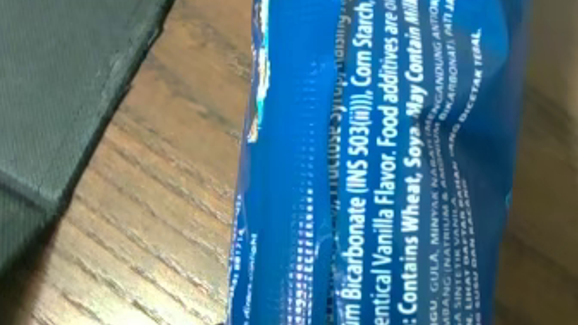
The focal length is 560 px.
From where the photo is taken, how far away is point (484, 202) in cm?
7.7

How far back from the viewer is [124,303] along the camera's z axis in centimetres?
11.8

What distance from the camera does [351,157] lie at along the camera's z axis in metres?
0.07

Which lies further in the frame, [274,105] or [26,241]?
[26,241]

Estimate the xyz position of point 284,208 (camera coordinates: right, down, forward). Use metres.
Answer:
(0.000, 0.006, 0.074)

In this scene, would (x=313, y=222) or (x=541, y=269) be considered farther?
(x=541, y=269)

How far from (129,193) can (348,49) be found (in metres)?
0.07

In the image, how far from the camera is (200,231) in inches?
4.56

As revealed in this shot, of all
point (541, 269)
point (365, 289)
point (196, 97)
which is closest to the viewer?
point (365, 289)

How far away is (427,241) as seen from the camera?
7.1 centimetres

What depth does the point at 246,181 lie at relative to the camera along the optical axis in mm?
81

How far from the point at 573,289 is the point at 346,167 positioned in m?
0.06

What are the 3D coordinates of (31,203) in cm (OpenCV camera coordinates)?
(-5.4, 0.9, 12.4)

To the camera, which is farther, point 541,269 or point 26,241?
point 26,241

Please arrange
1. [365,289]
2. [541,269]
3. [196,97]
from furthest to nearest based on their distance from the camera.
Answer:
[196,97] > [541,269] > [365,289]

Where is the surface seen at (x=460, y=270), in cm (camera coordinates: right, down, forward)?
(2.3, 1.4, 7.3)

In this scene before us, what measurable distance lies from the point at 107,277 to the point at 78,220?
0.01 metres

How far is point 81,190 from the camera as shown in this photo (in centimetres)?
12.4

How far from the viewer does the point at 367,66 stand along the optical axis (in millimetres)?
74

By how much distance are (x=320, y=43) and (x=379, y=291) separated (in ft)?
0.11

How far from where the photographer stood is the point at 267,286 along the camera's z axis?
7.3 cm

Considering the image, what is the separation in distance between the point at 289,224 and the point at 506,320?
0.173ft

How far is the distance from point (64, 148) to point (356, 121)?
0.08 meters
